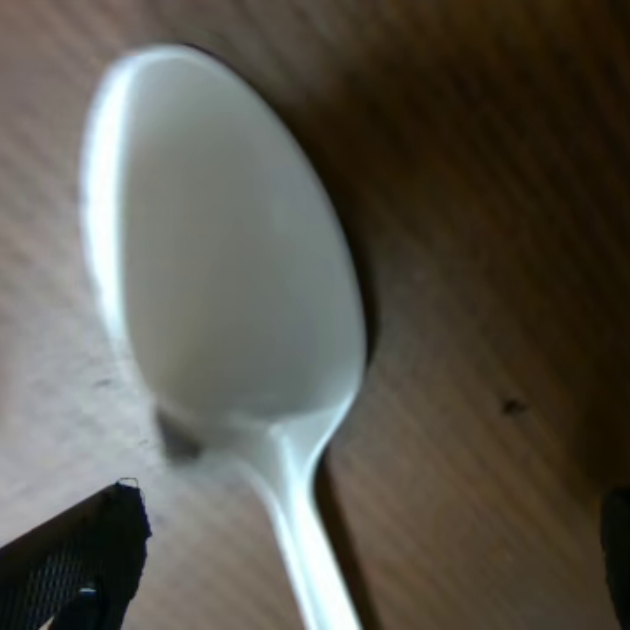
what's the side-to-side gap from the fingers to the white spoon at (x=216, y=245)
2.0 cm to the left
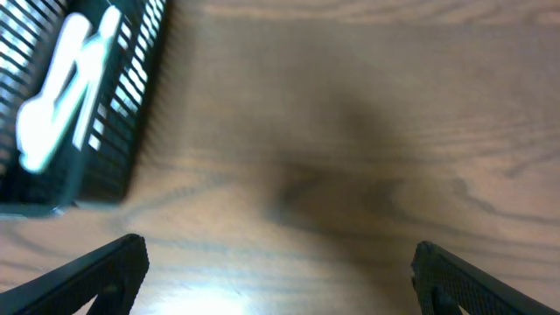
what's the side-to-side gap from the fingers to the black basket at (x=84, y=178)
13.6 cm to the left
